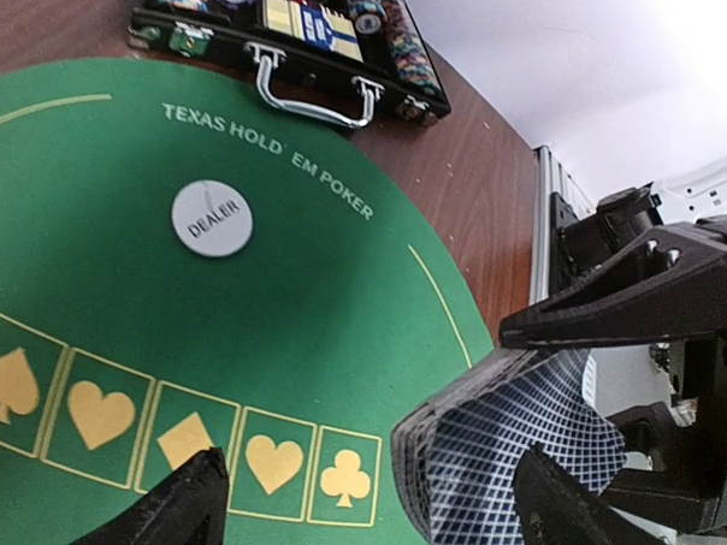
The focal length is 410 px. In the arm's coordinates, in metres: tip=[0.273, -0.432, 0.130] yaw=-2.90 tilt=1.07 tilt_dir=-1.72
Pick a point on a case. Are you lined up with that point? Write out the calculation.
Case: at (294, 43)
Where the gripper would land, going straight down: (242, 468)
Gap right in the picture ≈ -0.023 m, after correcting for the viewing angle (in raw pixels, the point is right of the landing spot)
Gap up in the picture ≈ 0.275 m
Picture right, in the arm's axes = (cos(yaw), sin(yaw)) = (cos(-2.90), sin(-2.90)) = (-0.971, -0.239)
Picture up, in the arm's axes = (-sin(yaw), cos(yaw)) = (0.239, -0.971)
Move = gap right · picture right + gap up · picture up = -0.023 · (-0.971, -0.239) + 0.275 · (0.239, -0.971) = (0.088, -0.262) m
New position = tip + move = (0.273, -0.432) + (0.088, -0.262) = (0.361, -0.694) m
Length of the move = √(0.088² + (-0.262)²) = 0.276 m
Lined up (within 0.02 m)? 0.276 ≥ 0.02, so no
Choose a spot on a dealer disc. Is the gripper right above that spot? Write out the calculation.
Dealer disc: at (212, 218)
Where the gripper would land, going straight down: (242, 468)
Gap right in the picture ≈ -0.037 m
Gap up in the picture ≈ 0.129 m
Picture right, in the arm's axes = (cos(yaw), sin(yaw)) = (cos(-2.90), sin(-2.90)) = (-0.971, -0.239)
Picture up, in the arm's axes = (-sin(yaw), cos(yaw)) = (0.239, -0.971)
Move = gap right · picture right + gap up · picture up = -0.037 · (-0.971, -0.239) + 0.129 · (0.239, -0.971) = (0.067, -0.116) m
New position = tip + move = (0.273, -0.432) + (0.067, -0.116) = (0.340, -0.548) m
Length of the move = √(0.067² + (-0.116)²) = 0.134 m
Lined up (within 0.02 m)? 0.134 ≥ 0.02, so no
